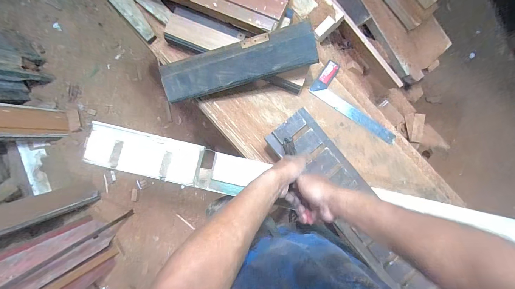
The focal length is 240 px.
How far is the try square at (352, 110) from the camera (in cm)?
74.1
